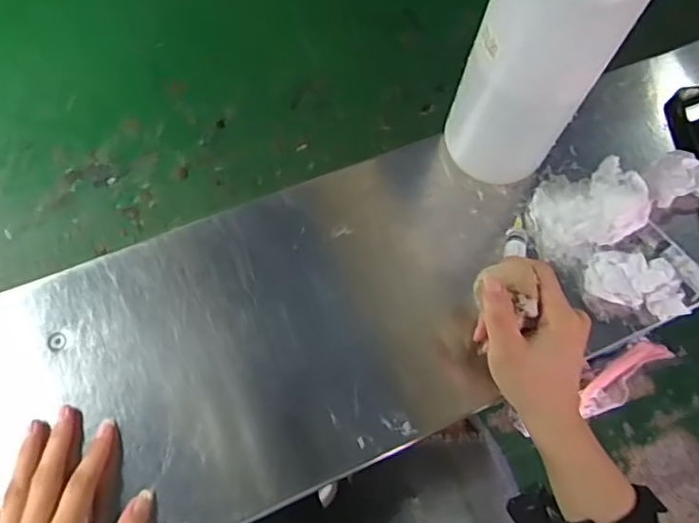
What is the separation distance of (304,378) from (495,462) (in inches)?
8.15

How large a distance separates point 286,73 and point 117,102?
0.171 m

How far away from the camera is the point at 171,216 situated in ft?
1.736

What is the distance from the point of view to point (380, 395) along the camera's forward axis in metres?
0.458

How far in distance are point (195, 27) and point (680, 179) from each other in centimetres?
50.4

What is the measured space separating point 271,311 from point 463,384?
170 millimetres

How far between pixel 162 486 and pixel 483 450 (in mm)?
276

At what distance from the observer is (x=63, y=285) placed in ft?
1.542

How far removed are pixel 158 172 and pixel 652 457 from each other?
1112 mm

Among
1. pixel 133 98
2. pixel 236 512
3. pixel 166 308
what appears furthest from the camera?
pixel 133 98

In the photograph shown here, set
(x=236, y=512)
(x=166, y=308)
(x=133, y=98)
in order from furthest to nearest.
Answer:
(x=133, y=98) → (x=166, y=308) → (x=236, y=512)

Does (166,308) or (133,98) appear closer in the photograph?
(166,308)

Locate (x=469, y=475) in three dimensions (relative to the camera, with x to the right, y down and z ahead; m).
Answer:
(0.103, 0.185, 0.513)

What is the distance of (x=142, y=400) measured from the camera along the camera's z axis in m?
0.439

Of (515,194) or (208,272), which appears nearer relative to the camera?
(208,272)

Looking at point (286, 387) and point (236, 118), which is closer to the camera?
point (286, 387)

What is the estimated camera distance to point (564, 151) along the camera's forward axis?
555mm

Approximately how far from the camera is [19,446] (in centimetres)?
41.9

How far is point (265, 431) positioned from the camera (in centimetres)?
43.8

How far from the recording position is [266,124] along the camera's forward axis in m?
0.572

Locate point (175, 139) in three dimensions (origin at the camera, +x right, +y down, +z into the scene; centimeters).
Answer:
(-16.5, -11.5, 55.5)

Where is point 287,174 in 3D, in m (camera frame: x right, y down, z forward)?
(-0.059, -0.082, 0.555)

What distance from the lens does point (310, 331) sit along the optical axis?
47.4 centimetres
